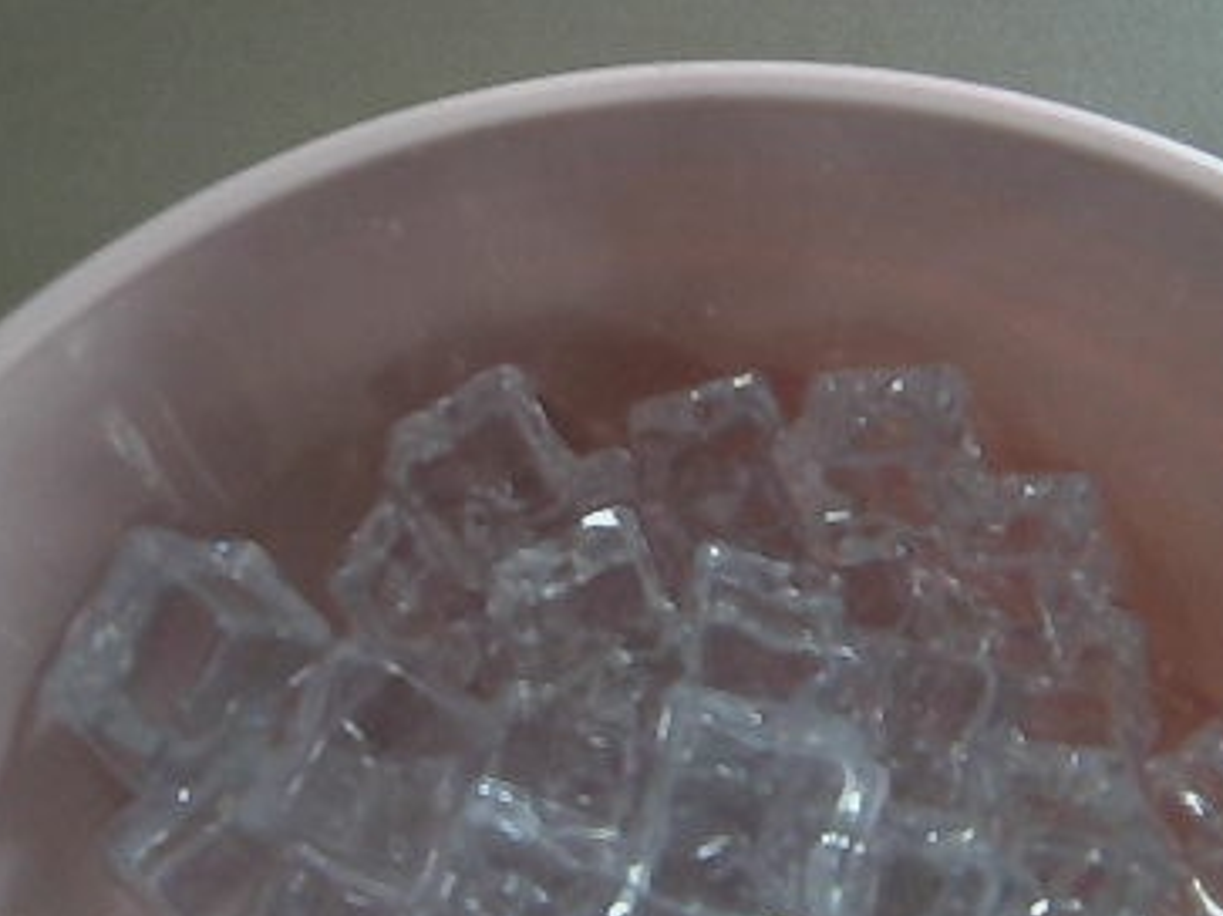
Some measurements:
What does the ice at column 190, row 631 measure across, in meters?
0.031 m
